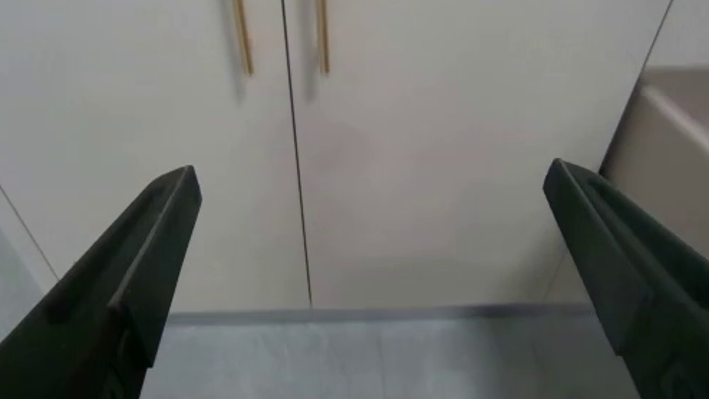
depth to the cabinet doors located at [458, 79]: 52.0 centimetres
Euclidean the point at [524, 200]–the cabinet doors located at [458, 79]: 22.3 centimetres
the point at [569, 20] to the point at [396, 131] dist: 21.5 centimetres
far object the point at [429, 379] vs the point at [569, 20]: the point at [429, 379]
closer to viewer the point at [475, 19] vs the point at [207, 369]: the point at [475, 19]
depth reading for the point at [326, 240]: 68.2 centimetres
